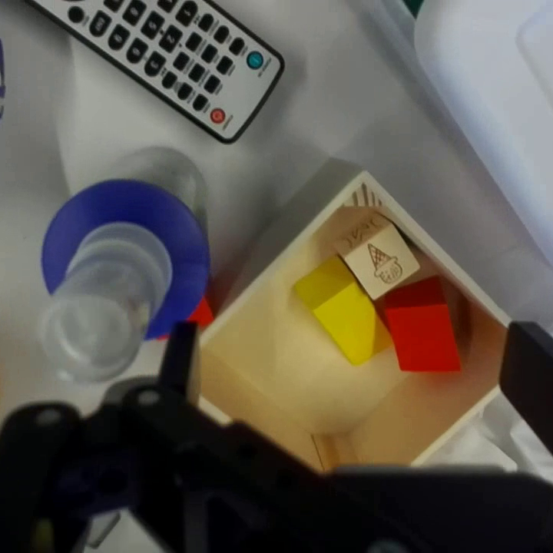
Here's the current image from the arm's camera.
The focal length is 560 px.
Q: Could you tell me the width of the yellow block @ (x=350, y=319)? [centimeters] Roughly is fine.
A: Approx. 3 cm.
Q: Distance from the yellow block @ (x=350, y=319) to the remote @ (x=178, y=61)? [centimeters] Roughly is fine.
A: Approx. 15 cm.
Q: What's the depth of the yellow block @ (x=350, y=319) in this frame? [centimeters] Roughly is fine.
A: Approx. 30 cm.
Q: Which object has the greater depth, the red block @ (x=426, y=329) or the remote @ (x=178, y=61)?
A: The red block.
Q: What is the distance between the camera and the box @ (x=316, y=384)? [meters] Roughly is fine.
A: Approx. 0.34 m.
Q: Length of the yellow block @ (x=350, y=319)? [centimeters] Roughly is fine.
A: Approx. 6 cm.
